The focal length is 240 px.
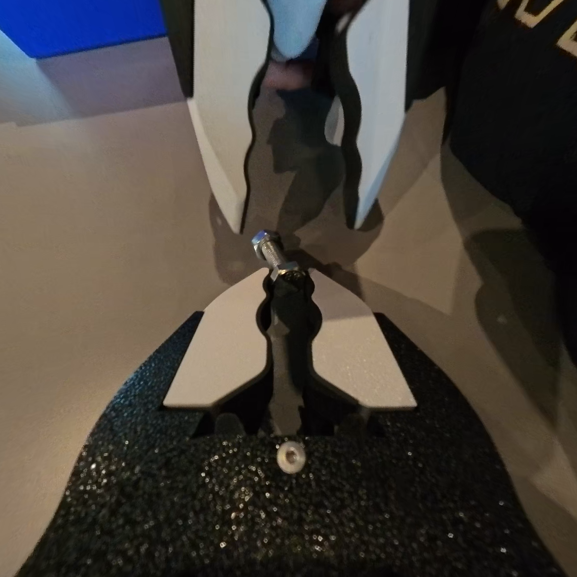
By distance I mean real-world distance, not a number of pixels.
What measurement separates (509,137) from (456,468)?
0.509ft

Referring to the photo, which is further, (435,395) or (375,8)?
(375,8)

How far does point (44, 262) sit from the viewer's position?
16.2 centimetres

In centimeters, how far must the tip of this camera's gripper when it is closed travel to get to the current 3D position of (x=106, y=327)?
11.6

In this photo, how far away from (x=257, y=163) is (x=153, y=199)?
78 mm

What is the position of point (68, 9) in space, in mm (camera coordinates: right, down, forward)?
(-171, -218, 189)

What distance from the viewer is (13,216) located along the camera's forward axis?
6.81 inches

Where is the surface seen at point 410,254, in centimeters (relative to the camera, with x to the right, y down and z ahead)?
(7.5, -2.1, 14.9)

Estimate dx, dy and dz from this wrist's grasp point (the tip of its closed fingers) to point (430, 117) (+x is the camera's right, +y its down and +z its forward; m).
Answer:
(0.103, -0.115, 0.031)

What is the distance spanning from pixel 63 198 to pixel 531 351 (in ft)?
1.024

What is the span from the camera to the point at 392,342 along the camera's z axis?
0.082 meters

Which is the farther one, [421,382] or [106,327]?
[106,327]

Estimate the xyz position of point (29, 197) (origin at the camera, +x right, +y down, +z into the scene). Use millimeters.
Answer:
(-189, -66, 177)

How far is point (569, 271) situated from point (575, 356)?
0.045 m

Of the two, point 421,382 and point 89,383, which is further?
point 89,383

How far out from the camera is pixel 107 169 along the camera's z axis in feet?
0.590

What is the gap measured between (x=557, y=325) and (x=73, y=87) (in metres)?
0.387

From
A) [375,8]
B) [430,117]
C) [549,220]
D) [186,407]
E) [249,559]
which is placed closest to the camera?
[249,559]

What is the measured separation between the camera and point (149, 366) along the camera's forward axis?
0.239ft

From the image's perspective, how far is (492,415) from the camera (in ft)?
0.404

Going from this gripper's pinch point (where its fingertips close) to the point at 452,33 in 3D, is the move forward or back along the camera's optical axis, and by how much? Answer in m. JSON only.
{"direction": "forward", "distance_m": 0.033}

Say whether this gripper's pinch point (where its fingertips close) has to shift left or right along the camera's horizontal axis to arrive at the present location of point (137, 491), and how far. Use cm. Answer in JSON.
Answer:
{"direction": "left", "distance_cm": 2.8}

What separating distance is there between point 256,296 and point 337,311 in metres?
0.035

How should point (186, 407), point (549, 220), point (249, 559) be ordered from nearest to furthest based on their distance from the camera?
point (249, 559) → point (186, 407) → point (549, 220)

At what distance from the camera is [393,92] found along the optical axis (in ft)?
0.349

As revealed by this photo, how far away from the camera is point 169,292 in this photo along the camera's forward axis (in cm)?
15.1

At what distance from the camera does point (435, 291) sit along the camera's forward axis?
14.2 cm
